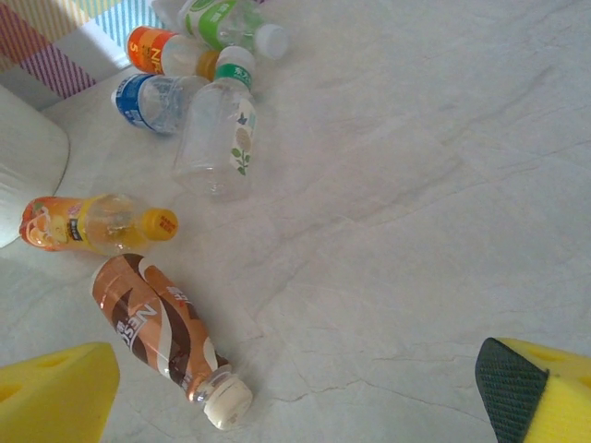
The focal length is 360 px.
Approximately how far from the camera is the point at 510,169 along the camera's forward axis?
251mm

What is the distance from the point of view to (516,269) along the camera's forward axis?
22.5 centimetres

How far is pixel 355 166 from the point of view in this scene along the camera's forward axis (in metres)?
0.308

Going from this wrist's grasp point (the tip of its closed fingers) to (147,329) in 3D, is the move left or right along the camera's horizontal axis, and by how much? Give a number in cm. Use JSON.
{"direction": "left", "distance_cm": 10.7}

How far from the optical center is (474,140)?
271 millimetres

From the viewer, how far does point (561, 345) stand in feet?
0.658

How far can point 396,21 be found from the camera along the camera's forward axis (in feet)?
1.160

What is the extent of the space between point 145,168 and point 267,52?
0.199 metres

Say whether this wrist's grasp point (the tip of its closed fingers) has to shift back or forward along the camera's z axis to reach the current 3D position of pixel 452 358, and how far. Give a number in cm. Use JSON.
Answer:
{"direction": "forward", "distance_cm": 12.9}

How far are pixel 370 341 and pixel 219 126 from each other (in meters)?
0.222

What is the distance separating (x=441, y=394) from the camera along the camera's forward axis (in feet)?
0.710

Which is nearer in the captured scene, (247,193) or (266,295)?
(266,295)

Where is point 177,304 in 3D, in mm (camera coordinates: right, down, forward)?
(-89, 64, 284)

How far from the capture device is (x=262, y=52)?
0.382 m

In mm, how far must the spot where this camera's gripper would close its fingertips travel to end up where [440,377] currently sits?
167

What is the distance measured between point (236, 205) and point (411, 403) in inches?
8.72

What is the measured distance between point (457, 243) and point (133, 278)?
24.7cm

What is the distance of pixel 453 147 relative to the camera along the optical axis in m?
0.276

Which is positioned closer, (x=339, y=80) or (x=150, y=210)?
(x=150, y=210)

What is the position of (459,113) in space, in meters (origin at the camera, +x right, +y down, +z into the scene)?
(0.133, -0.087, 0.285)

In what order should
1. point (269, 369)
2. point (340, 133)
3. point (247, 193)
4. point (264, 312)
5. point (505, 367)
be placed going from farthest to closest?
point (247, 193) → point (340, 133) → point (264, 312) → point (269, 369) → point (505, 367)

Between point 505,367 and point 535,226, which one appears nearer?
point 505,367

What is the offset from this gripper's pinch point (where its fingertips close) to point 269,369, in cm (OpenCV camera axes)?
(-1.8, 7.5, 17.7)

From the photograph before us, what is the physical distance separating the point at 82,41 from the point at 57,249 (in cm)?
33.2

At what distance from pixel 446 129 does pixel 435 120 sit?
0.53 inches

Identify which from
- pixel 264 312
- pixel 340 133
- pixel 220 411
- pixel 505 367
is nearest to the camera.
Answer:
pixel 505 367

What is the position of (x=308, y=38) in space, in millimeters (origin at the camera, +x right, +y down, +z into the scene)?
(20, -206, 402)
